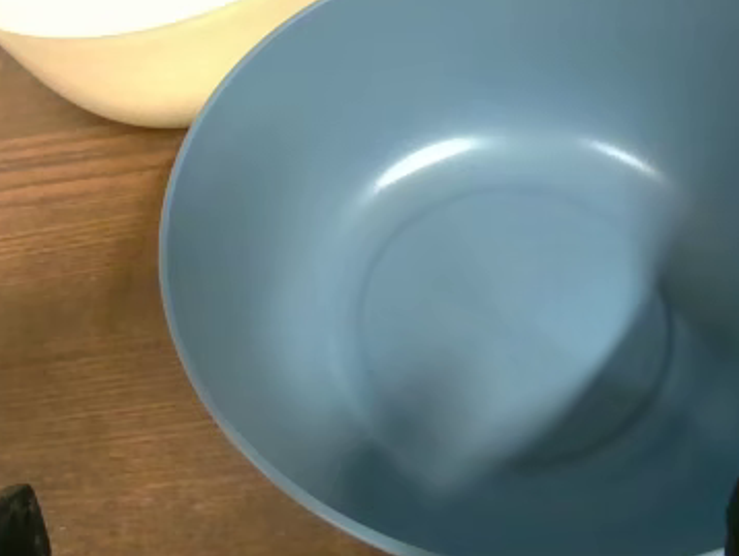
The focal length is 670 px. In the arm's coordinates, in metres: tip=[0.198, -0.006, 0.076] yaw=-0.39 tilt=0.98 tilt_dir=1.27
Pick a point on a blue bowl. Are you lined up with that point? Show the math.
Blue bowl: pixel (560, 261)
Where the gripper would land, going straight down: (387, 554)
Gap right in the image: about 0.049 m
Gap up in the image: about 0.096 m
Image right, in the arm's axes = (cos(yaw), sin(yaw)) = (cos(-0.39), sin(-0.39)) = (0.925, -0.380)
Image up, in the arm's axes = (-sin(yaw), cos(yaw)) = (0.380, 0.925)
Move = gap right * image right + gap up * image up = 0.049 * (0.925, -0.380) + 0.096 * (0.380, 0.925) = (0.082, 0.070) m
Goal = tip + move = (0.198, -0.006) + (0.082, 0.070) = (0.280, 0.064) m
Length of the move = sqrt(0.082^2 + 0.070^2) = 0.108 m
Lined up (within 0.02 m)? 0.108 >= 0.02, so no
